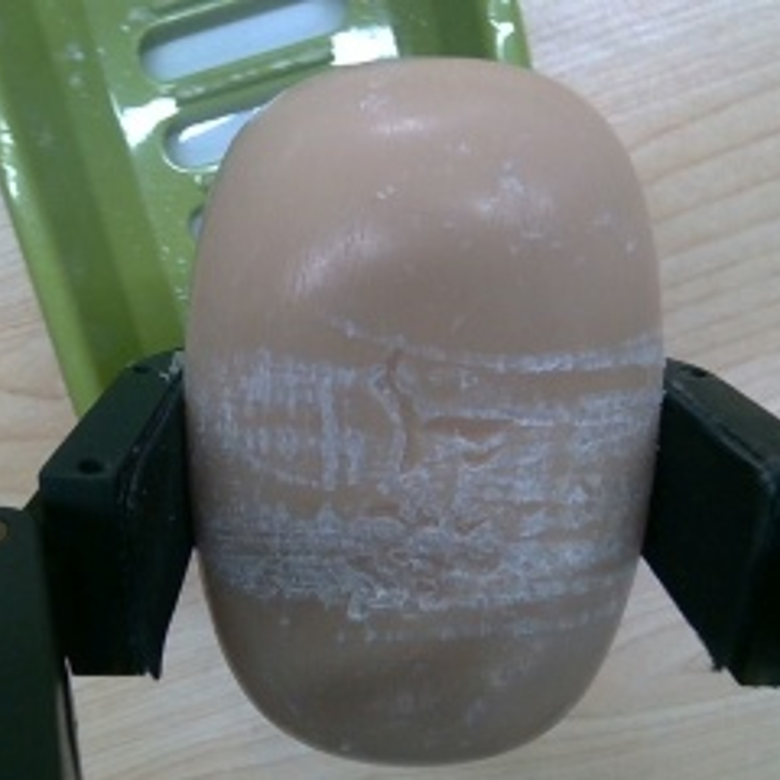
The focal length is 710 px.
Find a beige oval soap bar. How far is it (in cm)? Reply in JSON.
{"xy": [427, 352], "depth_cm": 7.2}
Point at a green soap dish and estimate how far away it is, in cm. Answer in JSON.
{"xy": [115, 86], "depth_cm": 14.6}
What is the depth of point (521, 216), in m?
0.070
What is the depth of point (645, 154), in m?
0.150
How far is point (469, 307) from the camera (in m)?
0.071
